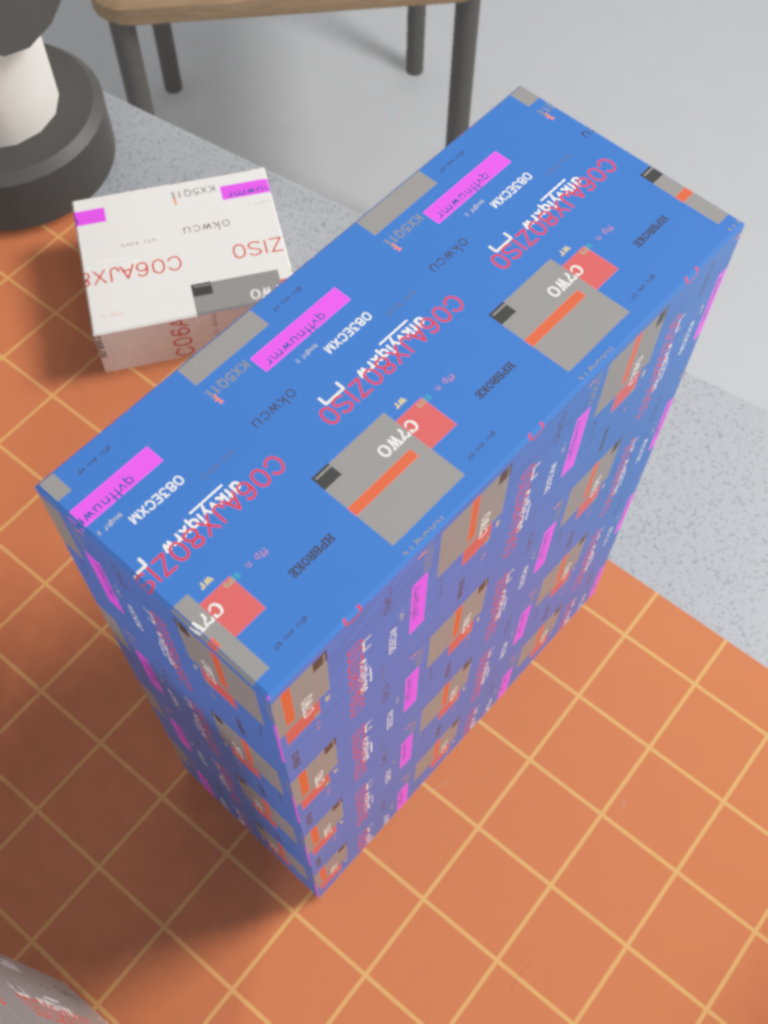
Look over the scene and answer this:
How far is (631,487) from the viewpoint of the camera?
1.200 feet

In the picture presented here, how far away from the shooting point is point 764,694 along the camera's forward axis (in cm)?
42.9

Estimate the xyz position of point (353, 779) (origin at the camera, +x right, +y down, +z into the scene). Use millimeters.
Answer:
(-8, 73, 313)

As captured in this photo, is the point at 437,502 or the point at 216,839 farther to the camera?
the point at 216,839

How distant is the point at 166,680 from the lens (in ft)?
0.947

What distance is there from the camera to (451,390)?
0.241 meters

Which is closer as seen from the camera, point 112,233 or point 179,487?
point 179,487

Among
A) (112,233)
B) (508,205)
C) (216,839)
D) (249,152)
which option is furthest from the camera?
(249,152)

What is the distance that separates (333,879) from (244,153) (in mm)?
1505

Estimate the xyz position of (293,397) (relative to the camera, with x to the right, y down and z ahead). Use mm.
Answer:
(-19, -24, 240)

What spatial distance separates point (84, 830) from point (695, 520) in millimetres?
264

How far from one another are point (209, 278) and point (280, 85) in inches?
56.36

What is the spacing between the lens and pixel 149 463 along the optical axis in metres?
0.232

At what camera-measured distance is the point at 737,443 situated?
1.581 feet

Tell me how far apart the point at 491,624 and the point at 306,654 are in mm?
123

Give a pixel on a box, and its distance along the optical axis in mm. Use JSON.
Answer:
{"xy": [177, 264], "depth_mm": 490}

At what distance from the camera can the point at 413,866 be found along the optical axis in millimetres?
399

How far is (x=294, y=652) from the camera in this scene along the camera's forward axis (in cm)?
21.3
